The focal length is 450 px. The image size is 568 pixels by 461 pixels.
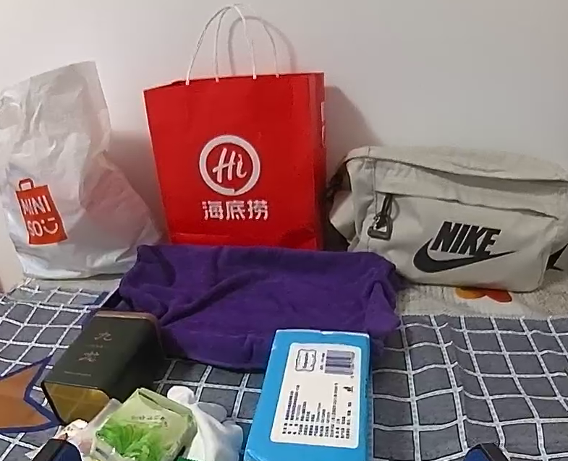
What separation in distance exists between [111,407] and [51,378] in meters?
0.072

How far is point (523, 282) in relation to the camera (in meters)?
0.567

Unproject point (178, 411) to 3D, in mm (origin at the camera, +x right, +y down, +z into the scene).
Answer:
(-82, 138, 316)

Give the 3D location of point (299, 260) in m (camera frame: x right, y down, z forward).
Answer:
(0.022, 0.042, 0.619)

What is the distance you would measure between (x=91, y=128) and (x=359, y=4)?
0.423m

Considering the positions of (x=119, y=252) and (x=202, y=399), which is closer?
(x=202, y=399)

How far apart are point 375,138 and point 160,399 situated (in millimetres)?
516

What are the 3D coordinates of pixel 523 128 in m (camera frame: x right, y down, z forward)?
(0.381, -0.181, 0.635)

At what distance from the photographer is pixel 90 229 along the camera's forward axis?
59.6 centimetres

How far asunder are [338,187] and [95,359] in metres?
0.435

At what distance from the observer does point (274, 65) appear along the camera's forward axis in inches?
26.04

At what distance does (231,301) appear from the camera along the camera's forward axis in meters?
0.565

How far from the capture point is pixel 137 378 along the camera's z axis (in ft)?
1.289

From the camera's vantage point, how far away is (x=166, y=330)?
45.7 cm

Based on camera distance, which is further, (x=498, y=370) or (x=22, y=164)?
(x=22, y=164)

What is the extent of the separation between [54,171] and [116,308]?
0.212 metres

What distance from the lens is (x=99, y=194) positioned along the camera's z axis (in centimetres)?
59.5

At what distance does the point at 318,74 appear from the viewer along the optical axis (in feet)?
1.963

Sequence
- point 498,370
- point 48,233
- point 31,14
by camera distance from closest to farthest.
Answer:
1. point 498,370
2. point 48,233
3. point 31,14

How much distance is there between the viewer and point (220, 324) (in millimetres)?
517

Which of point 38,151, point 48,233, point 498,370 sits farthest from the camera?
point 48,233

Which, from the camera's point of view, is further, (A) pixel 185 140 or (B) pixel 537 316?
(A) pixel 185 140

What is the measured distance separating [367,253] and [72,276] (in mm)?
448
